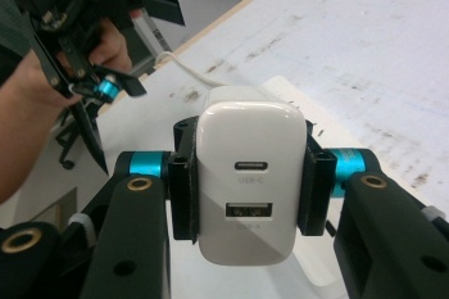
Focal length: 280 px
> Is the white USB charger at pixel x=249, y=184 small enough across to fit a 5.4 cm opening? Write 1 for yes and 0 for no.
1
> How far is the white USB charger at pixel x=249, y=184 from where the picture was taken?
Somewhere near 3.6 in.
